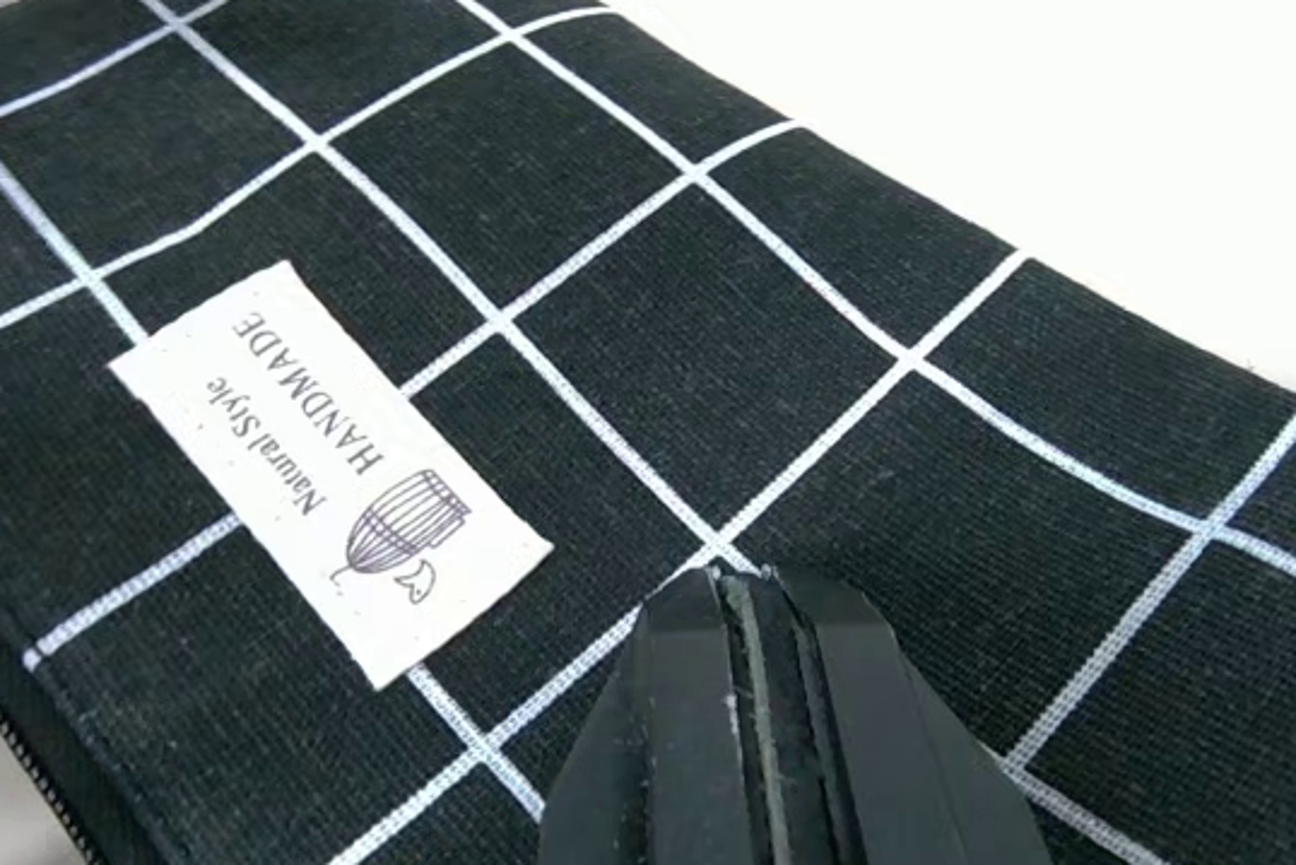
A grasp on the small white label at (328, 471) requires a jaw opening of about 2 cm.
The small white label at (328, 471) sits 11 cm from the camera.
